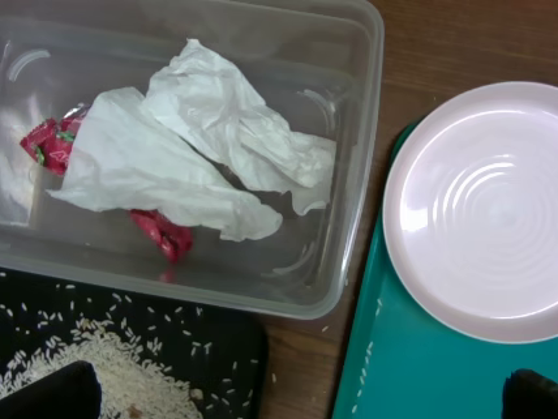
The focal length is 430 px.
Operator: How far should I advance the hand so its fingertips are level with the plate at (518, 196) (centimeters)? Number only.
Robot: 23.2
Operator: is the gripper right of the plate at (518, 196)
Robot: no
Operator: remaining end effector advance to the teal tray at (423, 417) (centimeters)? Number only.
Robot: 15.7
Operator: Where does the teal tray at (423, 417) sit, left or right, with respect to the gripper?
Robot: right
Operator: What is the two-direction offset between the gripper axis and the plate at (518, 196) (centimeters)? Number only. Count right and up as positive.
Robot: (16.4, -4.2)
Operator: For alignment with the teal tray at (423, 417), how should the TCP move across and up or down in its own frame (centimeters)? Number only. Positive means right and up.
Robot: (9.1, -19.2)
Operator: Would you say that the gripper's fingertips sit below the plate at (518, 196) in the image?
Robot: yes
